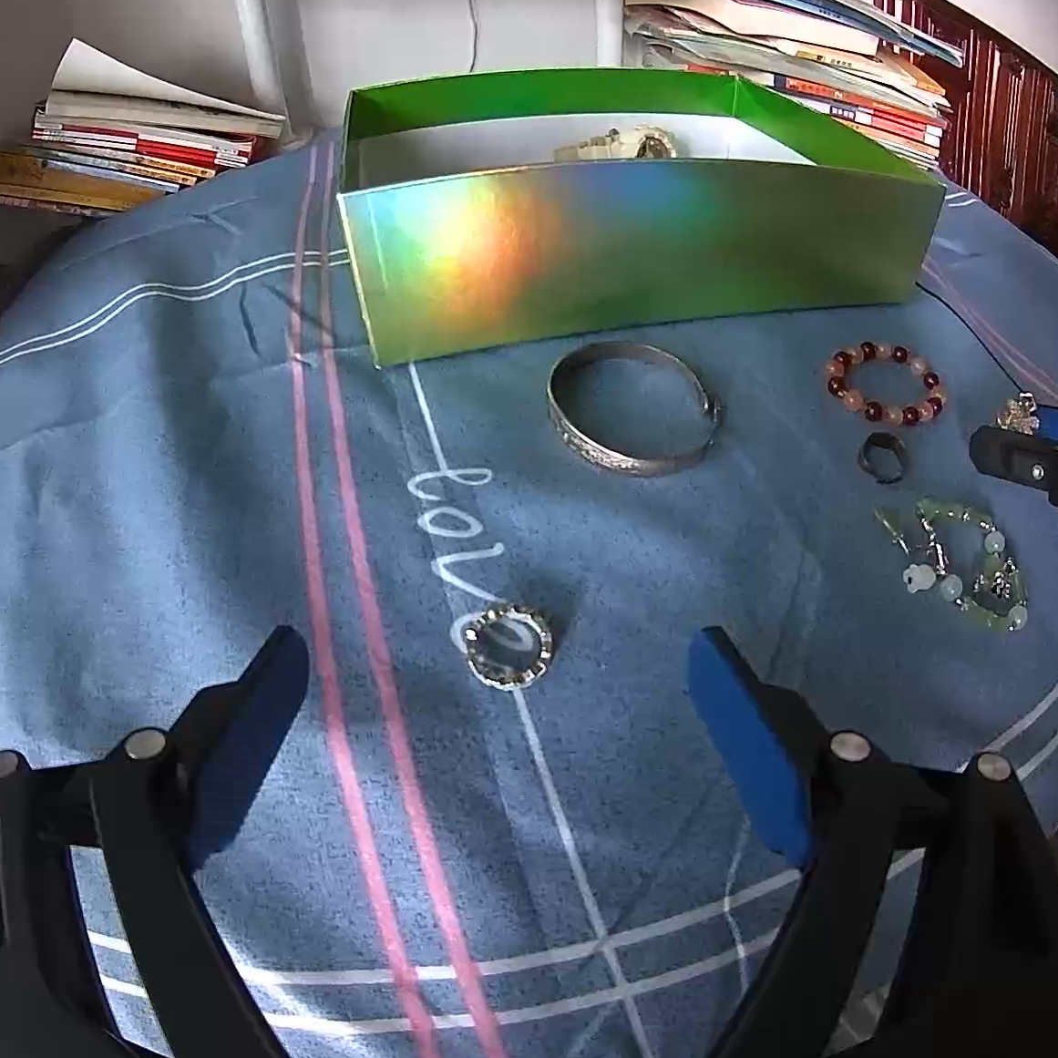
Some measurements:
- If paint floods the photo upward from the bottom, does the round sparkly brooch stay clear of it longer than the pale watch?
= no
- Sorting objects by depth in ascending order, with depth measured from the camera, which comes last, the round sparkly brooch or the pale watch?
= the pale watch
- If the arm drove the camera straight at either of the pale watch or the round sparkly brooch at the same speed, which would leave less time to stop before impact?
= the round sparkly brooch
